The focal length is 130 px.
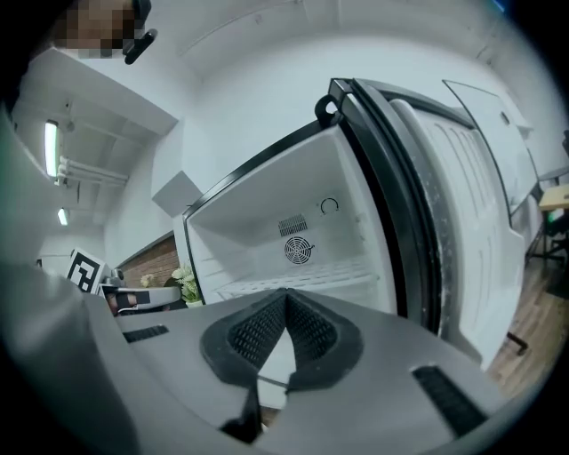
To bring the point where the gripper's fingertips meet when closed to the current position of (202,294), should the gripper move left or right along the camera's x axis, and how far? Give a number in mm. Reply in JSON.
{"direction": "left", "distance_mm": 201}

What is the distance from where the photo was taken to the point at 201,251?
30.9 centimetres

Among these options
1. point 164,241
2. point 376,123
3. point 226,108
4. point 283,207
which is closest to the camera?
point 376,123

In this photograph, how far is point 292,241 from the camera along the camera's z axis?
392 mm

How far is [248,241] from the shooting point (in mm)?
451

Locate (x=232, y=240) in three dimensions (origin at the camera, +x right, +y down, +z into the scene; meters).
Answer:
(-0.166, 0.046, 0.401)

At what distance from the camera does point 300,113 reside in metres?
0.60

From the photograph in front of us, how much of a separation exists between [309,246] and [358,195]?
246 millimetres

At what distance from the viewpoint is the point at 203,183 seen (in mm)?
708

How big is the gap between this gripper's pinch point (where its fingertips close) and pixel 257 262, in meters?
0.36

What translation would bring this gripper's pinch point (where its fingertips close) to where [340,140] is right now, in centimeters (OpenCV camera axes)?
(7.1, -15.2, 2.8)

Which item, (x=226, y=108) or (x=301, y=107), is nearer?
(x=301, y=107)

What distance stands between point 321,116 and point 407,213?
5.51 inches

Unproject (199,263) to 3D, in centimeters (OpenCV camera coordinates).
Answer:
(-21.6, 9.5, 29.7)

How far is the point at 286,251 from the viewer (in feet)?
1.32

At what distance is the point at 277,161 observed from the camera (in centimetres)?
17.5

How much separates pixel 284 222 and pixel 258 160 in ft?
0.80

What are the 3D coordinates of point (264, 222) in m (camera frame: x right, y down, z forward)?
(-0.070, -0.010, 0.440)

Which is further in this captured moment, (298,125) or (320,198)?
(298,125)

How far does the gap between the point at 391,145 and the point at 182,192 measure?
3.053ft

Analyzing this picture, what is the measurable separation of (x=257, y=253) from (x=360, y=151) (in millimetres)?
415

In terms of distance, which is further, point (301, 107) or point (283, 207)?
point (301, 107)

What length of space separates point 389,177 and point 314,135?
0.10 metres

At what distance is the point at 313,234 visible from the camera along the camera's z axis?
366 millimetres

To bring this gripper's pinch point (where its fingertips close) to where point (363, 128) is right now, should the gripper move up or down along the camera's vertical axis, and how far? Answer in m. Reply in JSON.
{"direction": "up", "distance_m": 0.140}

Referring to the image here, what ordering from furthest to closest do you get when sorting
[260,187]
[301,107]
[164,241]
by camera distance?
[164,241], [301,107], [260,187]

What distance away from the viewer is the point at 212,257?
0.33 m
